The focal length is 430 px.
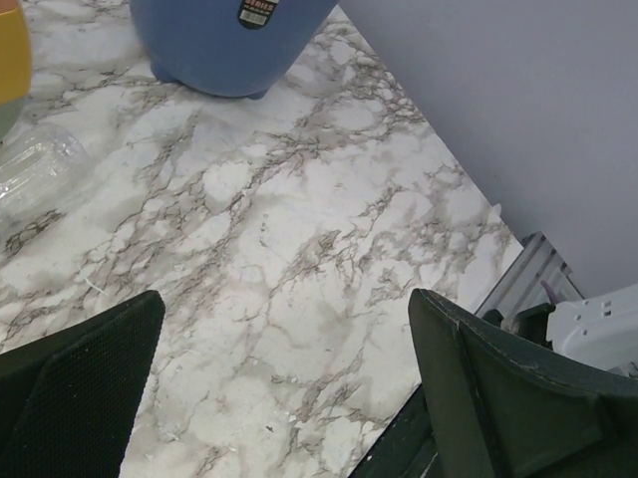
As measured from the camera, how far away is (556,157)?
68.0 centimetres

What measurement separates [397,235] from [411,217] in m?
0.045

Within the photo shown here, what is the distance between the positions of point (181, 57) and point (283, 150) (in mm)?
164

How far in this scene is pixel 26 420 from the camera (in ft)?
0.240

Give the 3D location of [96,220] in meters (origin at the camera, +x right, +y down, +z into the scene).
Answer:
(-0.217, -0.018, 0.413)

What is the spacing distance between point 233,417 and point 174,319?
110mm

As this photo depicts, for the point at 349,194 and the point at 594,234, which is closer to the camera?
the point at 349,194

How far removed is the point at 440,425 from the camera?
0.121 m

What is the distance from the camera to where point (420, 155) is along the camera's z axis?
689mm

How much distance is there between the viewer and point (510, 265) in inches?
27.43

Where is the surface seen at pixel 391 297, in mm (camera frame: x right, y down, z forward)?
(92, 75, 554)

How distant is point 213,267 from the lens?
0.454m

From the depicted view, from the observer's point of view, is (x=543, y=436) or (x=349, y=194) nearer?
(x=543, y=436)

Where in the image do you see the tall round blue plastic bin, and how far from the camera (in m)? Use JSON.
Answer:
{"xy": [218, 46], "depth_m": 0.433}

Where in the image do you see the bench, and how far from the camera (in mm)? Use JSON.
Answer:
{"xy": [298, 220], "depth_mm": 529}

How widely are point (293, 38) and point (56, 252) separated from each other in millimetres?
314

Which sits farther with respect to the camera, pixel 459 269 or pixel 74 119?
pixel 459 269

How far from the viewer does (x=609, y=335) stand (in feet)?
1.268

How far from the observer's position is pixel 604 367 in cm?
40.3
